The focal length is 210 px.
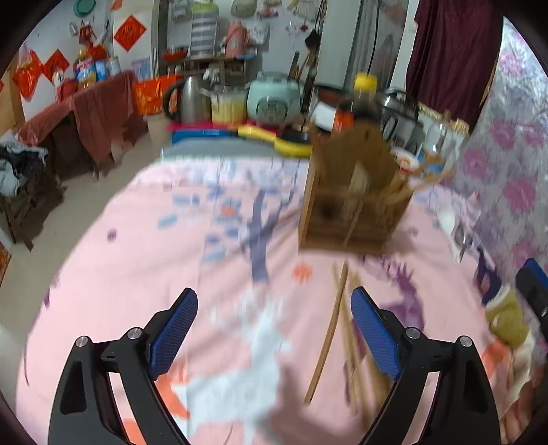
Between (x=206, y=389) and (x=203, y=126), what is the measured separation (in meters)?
0.889

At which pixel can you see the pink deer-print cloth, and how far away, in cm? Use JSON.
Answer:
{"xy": [144, 260], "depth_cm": 27.2}

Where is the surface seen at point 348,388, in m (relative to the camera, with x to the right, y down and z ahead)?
(0.082, 0.173, 0.177)

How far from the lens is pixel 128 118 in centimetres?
131.5

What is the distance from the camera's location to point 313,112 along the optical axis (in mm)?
748

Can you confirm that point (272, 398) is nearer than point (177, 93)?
Yes

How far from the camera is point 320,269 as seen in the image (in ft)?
0.990

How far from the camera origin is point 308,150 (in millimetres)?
572

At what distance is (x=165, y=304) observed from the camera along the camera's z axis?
0.229 metres

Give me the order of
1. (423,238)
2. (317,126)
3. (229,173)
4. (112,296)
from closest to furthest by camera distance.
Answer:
(112,296) → (423,238) → (229,173) → (317,126)

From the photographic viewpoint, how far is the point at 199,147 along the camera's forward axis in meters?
0.629

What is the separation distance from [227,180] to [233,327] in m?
0.321

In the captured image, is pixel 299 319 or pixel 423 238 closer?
pixel 299 319

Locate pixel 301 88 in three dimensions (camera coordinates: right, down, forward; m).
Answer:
(0.107, -0.578, 0.694)

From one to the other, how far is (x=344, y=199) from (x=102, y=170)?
195.7 cm

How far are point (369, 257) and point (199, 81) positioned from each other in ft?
2.918

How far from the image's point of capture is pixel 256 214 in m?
0.371

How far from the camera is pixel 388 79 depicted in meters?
1.222
